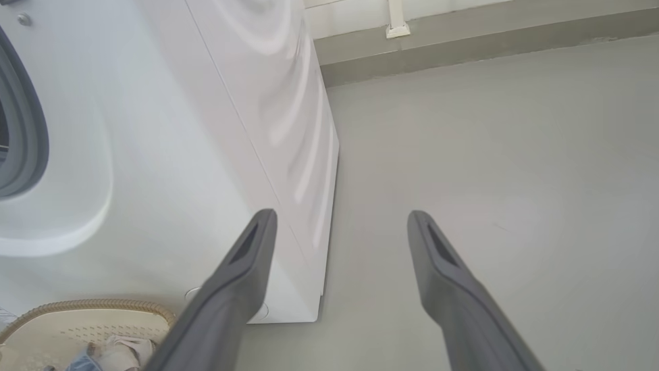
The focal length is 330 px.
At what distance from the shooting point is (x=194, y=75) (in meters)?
0.242

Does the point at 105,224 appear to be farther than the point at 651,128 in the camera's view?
No

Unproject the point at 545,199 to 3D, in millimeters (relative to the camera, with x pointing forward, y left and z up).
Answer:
(556, -366, -24)

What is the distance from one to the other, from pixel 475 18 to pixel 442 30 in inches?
4.63

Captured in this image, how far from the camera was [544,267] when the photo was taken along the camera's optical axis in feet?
1.540

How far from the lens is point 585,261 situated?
18.14 inches

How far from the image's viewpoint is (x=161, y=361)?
0.060 m

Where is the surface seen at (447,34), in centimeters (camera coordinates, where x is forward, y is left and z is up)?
(98.8, -34.9, 44.8)

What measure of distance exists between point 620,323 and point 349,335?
0.344 metres

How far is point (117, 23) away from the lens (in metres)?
0.203

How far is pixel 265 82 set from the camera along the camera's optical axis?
375mm

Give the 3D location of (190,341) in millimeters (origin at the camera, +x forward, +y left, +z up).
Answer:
(64, 27, -30)

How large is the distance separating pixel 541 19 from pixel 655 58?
0.952ft

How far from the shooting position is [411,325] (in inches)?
17.94

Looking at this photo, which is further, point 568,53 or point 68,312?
point 568,53

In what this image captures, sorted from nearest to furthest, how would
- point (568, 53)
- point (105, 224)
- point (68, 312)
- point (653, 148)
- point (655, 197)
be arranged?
point (105, 224) → point (68, 312) → point (655, 197) → point (653, 148) → point (568, 53)

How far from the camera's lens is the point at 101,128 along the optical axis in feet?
0.860

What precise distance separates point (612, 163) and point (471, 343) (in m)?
0.704

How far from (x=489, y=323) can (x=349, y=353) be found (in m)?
0.429

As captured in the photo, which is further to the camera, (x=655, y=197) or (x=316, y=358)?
(x=655, y=197)

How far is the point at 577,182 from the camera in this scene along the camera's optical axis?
1.853ft

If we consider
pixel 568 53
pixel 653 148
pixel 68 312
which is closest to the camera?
pixel 68 312

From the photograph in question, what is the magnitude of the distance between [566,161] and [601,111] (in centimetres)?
18.8
